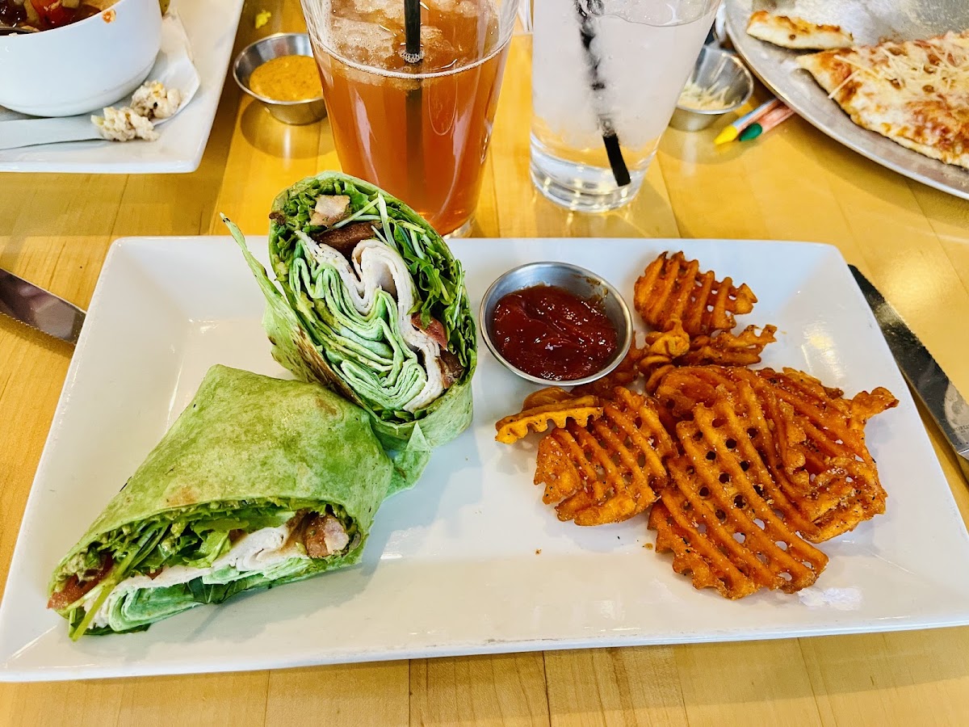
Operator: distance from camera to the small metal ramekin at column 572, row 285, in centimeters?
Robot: 37.7
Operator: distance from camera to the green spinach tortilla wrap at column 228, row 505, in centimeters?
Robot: 27.9
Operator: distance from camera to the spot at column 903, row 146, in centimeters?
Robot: 46.2
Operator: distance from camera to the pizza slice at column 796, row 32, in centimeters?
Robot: 49.5
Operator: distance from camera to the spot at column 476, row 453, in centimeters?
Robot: 34.2
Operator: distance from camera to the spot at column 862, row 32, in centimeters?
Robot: 53.3
